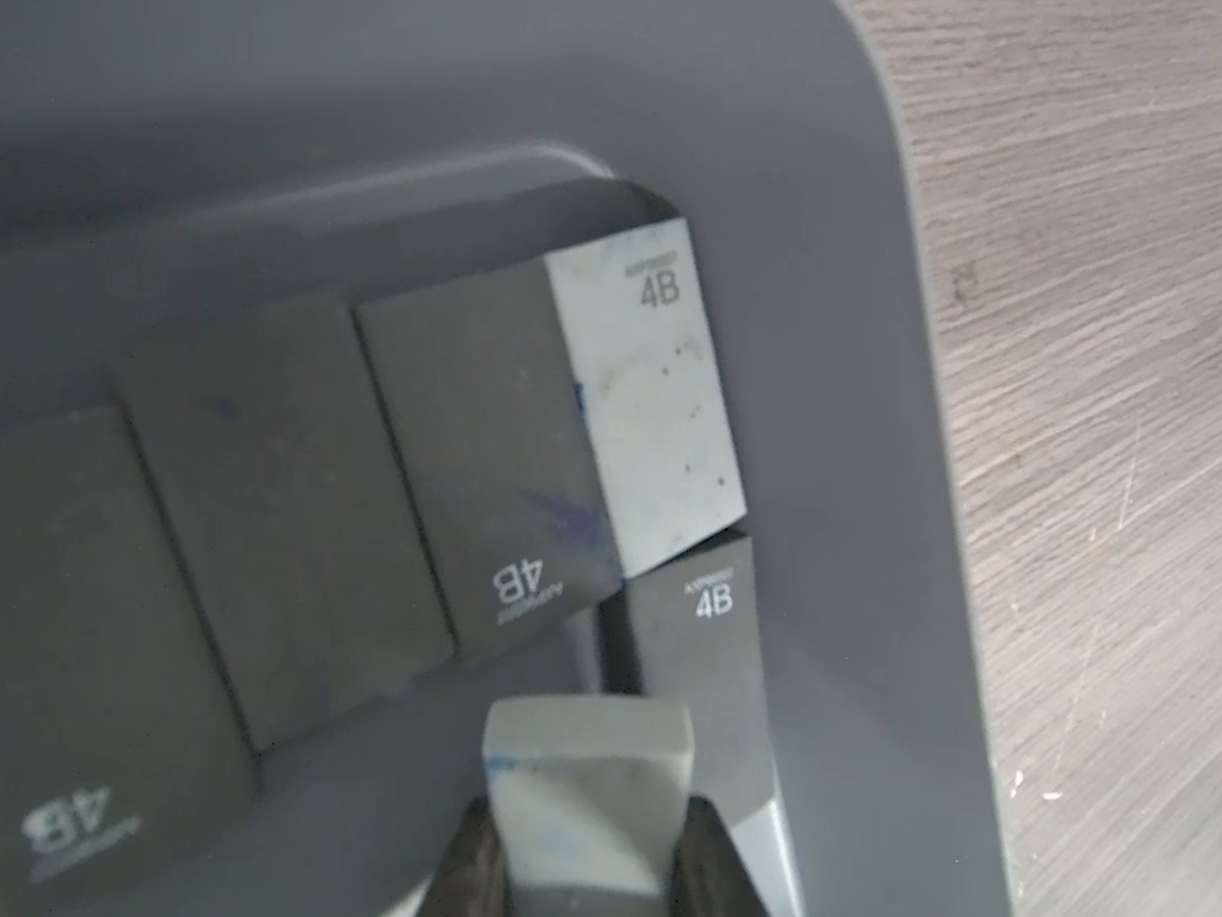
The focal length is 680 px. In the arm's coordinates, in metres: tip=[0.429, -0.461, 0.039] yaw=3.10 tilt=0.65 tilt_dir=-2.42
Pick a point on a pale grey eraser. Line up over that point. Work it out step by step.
Pale grey eraser: pixel (586, 758)
Where the gripper would land: (577, 843)
Gap right in the picture ≈ -0.008 m
Gap up in the picture ≈ 0.020 m
Picture right, in the arm's axes = (cos(yaw), sin(yaw)) = (cos(3.10), sin(3.10)) = (-0.999, 0.042)
Picture up, in the arm's axes = (-sin(yaw), cos(yaw)) = (-0.042, -0.999)
Move = gap right × picture right + gap up × picture up = -0.008 × (-0.999, 0.042) + 0.020 × (-0.042, -0.999) = (0.007, -0.020) m
Target = tip + move = (0.429, -0.461) + (0.007, -0.020) = (0.436, -0.481) m
Distance to move = √(0.007² + (-0.020)²) = 0.021 m
Lined up already (within 0.02 m)? 0.021 ≥ 0.02, so no
